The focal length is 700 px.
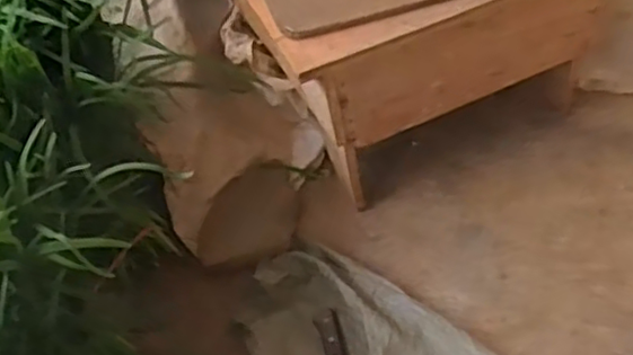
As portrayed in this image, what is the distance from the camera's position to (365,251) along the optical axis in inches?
41.62

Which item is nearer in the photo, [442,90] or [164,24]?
[442,90]

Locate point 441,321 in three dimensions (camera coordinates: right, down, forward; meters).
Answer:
(0.173, 0.199, 0.934)

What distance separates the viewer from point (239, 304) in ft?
3.336

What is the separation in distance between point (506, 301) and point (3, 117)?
0.664 m

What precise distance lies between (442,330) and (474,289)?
0.360ft

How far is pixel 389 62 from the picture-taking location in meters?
0.918

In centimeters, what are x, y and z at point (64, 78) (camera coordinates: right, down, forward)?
(-29.2, -11.3, 89.9)

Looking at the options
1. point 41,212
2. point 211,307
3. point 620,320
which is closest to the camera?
point 41,212

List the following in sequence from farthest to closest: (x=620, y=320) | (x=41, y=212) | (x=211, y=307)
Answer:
1. (x=211, y=307)
2. (x=620, y=320)
3. (x=41, y=212)

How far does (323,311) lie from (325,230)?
0.475 ft

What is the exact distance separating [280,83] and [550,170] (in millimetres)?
453

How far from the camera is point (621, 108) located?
1.170m

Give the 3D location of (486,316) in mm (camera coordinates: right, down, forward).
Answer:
(244, 199, 967)

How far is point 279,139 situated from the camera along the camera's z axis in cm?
119.5

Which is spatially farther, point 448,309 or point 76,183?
point 448,309

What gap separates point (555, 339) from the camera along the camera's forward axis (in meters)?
0.925

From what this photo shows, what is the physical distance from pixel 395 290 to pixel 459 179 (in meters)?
0.241

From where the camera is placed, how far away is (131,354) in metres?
0.961

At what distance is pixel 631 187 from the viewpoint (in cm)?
107.0

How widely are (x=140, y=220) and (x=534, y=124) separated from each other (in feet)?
2.116

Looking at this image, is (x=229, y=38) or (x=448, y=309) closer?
(x=448, y=309)

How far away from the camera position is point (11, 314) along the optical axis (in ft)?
2.402
